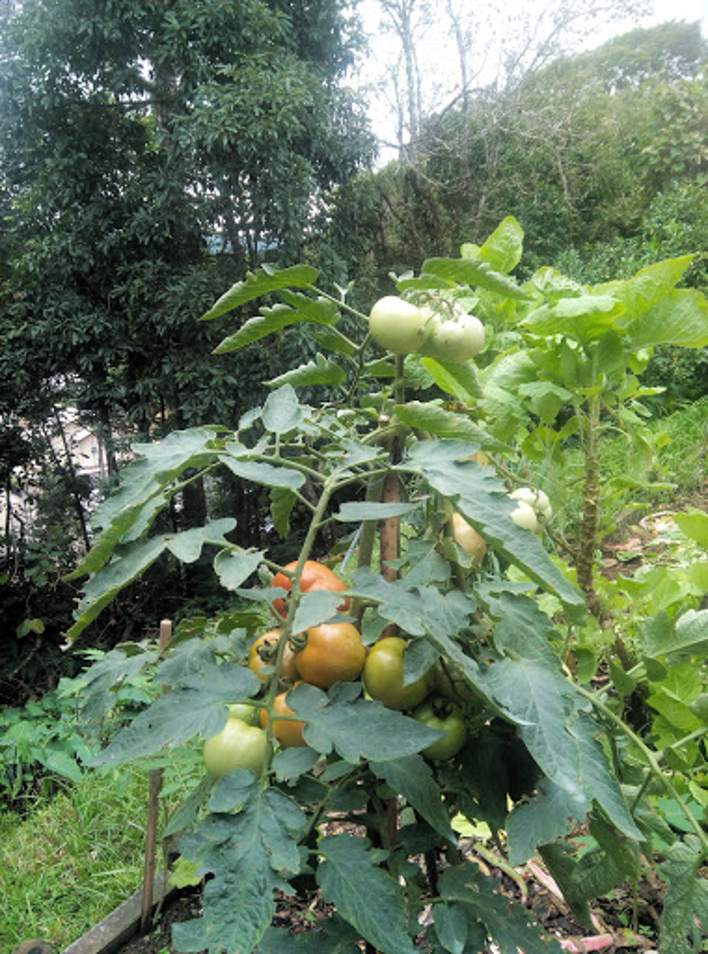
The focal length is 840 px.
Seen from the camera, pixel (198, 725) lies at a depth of 61.8 cm.
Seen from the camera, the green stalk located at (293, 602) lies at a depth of 69.2 cm.
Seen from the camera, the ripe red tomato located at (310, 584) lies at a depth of 80.6 cm.
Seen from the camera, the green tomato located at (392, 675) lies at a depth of 73.1 cm.
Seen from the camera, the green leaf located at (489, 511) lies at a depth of 67.2 cm.
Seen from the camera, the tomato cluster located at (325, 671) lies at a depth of 73.8 cm.
